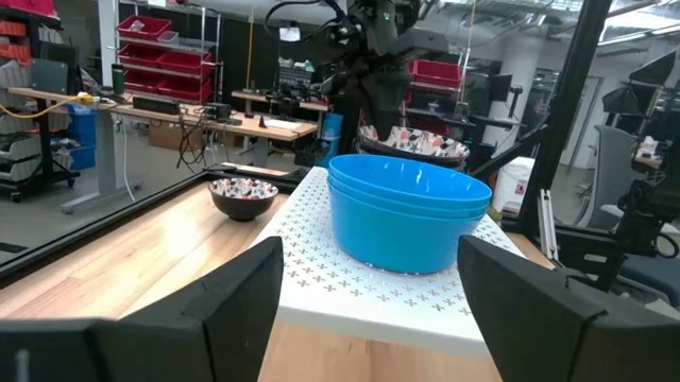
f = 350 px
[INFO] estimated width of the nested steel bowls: nested steel bowls not found
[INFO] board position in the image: x=372, y=292
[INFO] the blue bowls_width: 9.8cm
